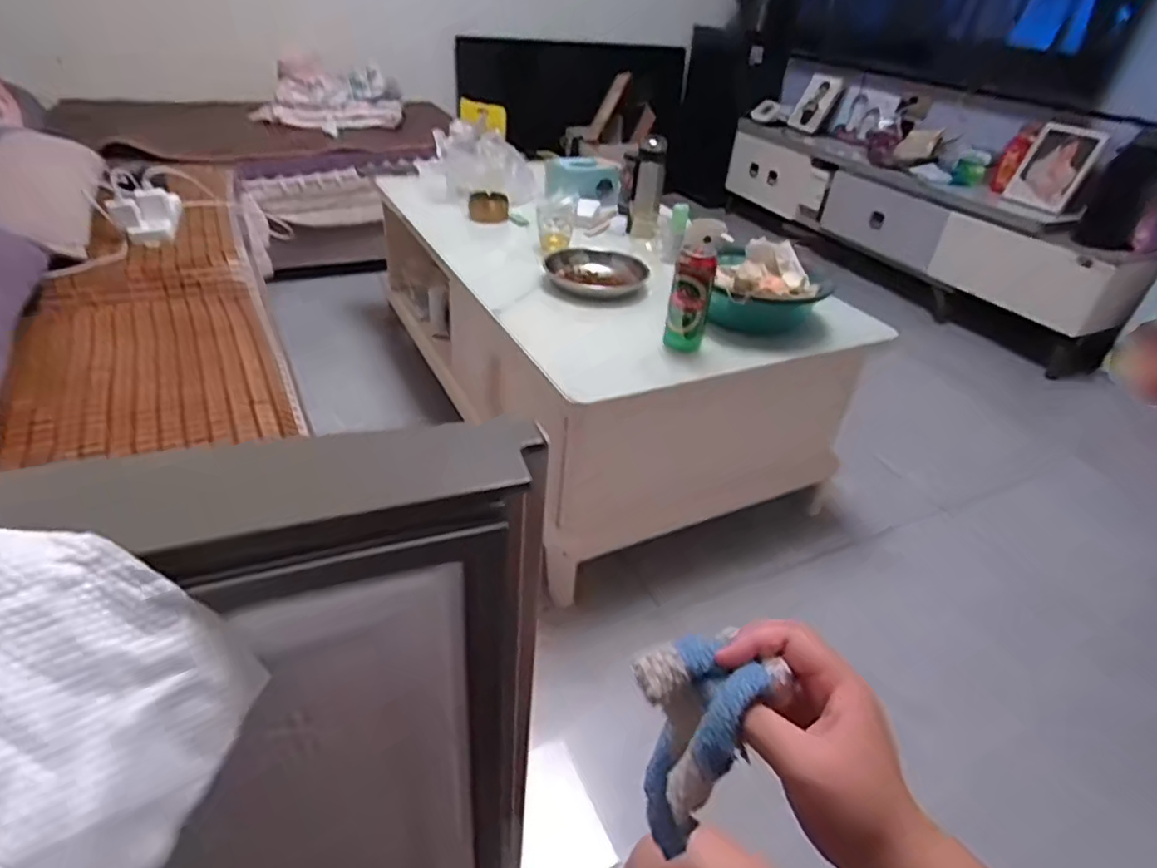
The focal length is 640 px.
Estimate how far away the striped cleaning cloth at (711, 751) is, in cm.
33.1
